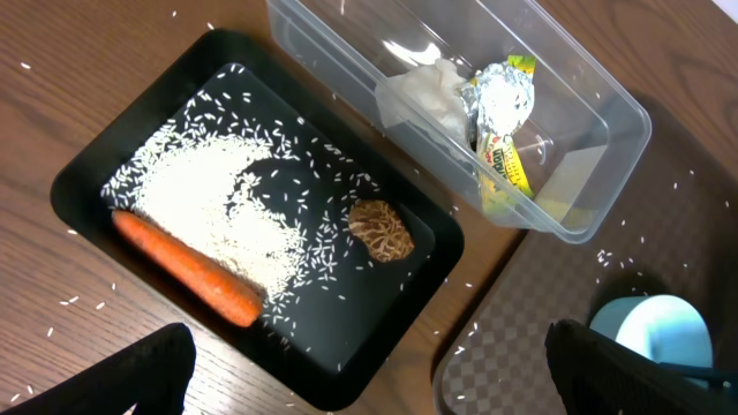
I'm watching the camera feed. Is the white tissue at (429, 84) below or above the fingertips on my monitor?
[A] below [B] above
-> B
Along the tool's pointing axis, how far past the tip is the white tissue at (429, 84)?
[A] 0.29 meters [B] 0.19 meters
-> A
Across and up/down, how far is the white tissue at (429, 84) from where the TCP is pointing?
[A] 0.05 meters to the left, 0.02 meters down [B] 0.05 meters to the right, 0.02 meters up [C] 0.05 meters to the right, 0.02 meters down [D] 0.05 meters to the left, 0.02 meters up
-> B
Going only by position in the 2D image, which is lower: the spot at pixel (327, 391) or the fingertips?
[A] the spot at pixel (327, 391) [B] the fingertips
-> A
